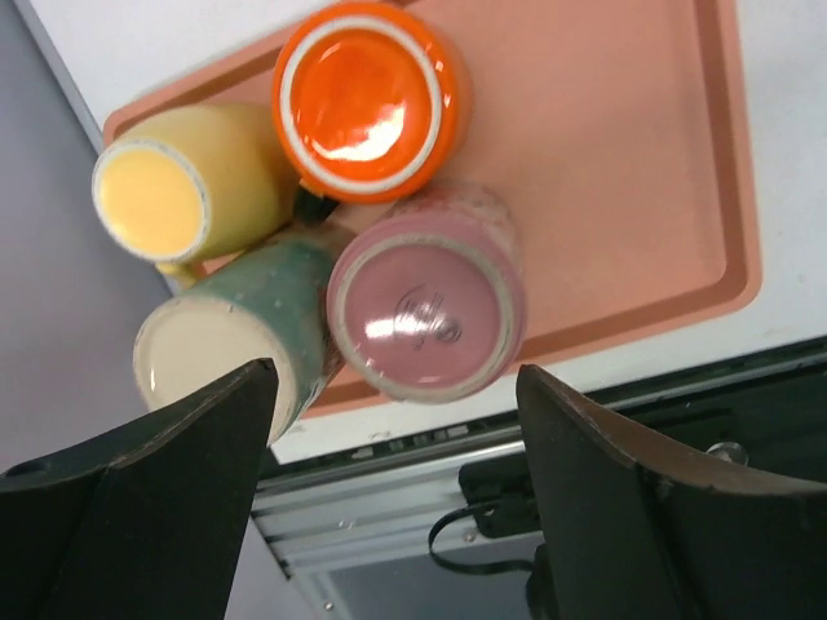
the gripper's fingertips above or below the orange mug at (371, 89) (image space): below
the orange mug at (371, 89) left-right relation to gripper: left
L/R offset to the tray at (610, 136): 4.5 inches to the right
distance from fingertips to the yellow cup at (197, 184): 5.3 inches
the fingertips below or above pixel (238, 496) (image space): above
